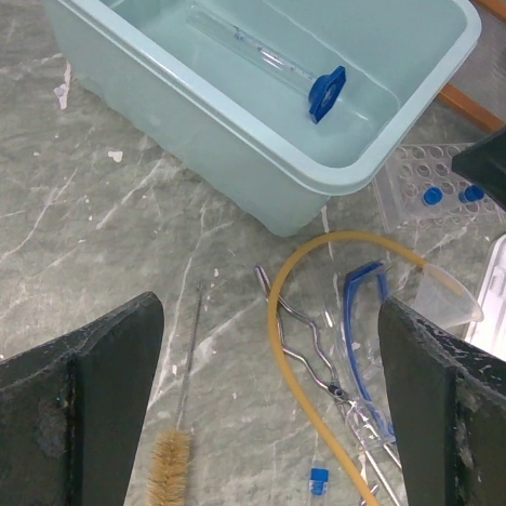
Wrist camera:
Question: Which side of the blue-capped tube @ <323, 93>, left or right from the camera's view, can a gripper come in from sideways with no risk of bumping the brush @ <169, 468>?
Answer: right

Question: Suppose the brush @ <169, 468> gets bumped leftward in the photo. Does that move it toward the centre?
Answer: no

